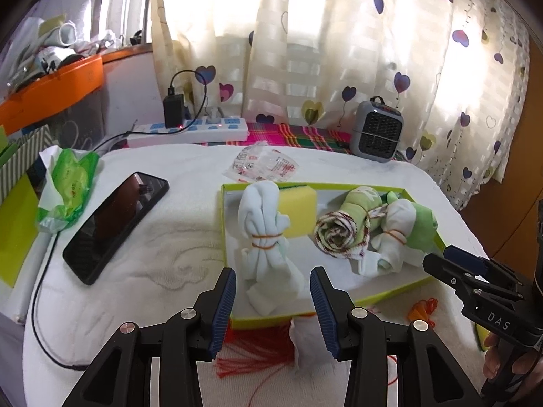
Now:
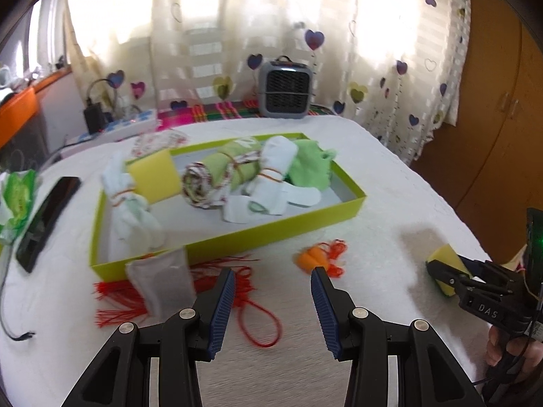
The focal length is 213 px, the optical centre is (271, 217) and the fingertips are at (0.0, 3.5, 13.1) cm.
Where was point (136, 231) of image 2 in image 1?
[284, 280]
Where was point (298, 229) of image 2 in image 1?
[412, 288]
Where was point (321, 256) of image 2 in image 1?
[423, 311]
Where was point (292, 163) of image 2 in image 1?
[413, 227]
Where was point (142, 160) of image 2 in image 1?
[286, 196]
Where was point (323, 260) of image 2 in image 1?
[426, 315]
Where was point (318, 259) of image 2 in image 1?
[423, 314]
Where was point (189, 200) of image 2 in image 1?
[320, 246]
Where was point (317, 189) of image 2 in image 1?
[423, 252]
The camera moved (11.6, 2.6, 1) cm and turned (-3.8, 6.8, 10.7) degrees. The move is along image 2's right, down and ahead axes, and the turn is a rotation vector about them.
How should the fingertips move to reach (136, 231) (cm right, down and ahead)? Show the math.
Match in image 1: (284, 280)
Lens distortion: too large to triangulate
Estimated depth ≈ 15.4 cm
Right of the camera ≈ -11.5 cm
Down from the camera ≈ 1.2 cm
Offset = (right, down, depth) - fingertips = (-11.5, 1.2, 15.4) - (0.0, 3.5, 13.1) = (-11.5, -2.3, 2.3) cm
Between the fingers? no
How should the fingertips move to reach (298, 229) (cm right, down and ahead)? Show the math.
Match in image 1: (412, 288)
Lens distortion: too large to triangulate
Estimated depth ≈ 20.1 cm
Right of the camera = (x - centre x) * depth / focal length = (298 - 271) * 20.1 / 213 = 2.5 cm
Down from the camera = (y - centre y) * depth / focal length = (229 - 217) * 20.1 / 213 = 1.1 cm
Offset = (right, down, depth) - fingertips = (2.5, 1.1, 20.1) - (0.0, 3.5, 13.1) = (2.5, -2.4, 7.0) cm
Between the fingers? no
